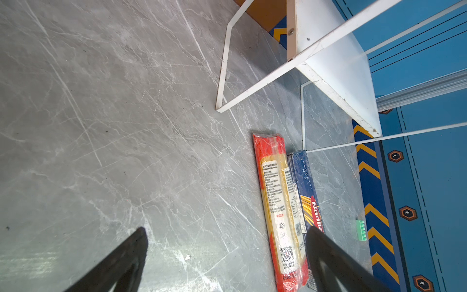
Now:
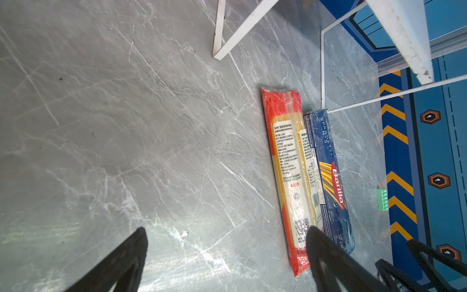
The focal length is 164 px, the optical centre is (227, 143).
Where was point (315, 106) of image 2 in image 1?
[297, 146]
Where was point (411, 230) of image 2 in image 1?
[389, 260]
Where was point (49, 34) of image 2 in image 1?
[102, 99]
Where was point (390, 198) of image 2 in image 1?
[369, 229]
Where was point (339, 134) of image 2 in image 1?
[319, 170]
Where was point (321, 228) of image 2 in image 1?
[304, 255]
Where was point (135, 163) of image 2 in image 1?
[153, 196]
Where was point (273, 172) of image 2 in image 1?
[262, 203]
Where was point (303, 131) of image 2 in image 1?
[287, 168]
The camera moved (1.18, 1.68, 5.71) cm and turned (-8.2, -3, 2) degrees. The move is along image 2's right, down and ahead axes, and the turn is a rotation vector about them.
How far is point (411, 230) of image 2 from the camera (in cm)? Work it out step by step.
Match in image 1: (389, 260)
Lens distortion: small, but non-square pixels can throw off triangulation
Estimated depth ≈ 54.7 cm
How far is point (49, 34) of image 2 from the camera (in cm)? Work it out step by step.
Match in image 1: (102, 99)
Lens distortion: small, but non-square pixels can throw off triangulation
Estimated depth ≈ 14.5 cm
